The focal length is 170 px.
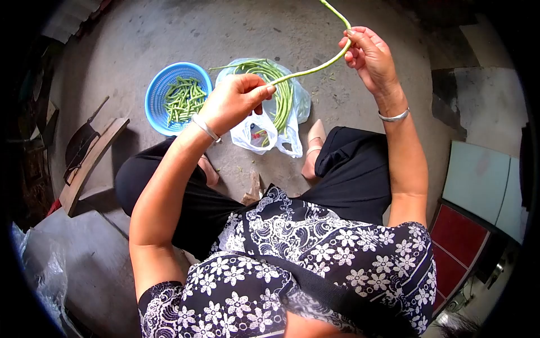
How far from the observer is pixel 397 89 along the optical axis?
18.1cm

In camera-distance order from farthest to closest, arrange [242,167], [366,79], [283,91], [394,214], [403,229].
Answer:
[242,167], [283,91], [394,214], [366,79], [403,229]

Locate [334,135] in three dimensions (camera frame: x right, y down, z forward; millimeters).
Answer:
(220, -106, 547)

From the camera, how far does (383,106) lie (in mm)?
218

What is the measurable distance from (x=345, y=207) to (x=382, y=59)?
305 mm

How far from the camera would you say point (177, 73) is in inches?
20.99

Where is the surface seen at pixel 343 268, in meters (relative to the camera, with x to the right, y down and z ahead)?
(0.087, 0.117, 0.161)

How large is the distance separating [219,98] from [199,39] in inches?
24.17

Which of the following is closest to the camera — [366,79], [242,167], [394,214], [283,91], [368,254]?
[368,254]

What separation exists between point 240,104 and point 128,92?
74.9 centimetres

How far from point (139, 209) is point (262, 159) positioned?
0.550m

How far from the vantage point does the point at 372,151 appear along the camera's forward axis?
13.08 inches

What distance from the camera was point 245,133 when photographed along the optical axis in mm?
479

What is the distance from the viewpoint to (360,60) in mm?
214

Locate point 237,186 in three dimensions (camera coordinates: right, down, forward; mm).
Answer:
(-128, 80, 709)

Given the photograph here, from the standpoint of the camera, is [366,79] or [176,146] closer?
[176,146]

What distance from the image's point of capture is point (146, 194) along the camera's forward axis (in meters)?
0.187

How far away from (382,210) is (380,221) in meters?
0.032

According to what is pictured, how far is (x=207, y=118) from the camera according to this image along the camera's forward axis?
19.0 centimetres

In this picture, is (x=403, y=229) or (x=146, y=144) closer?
(x=403, y=229)

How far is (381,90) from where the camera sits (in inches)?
7.91

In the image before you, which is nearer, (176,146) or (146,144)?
(176,146)

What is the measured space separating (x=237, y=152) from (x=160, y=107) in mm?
381
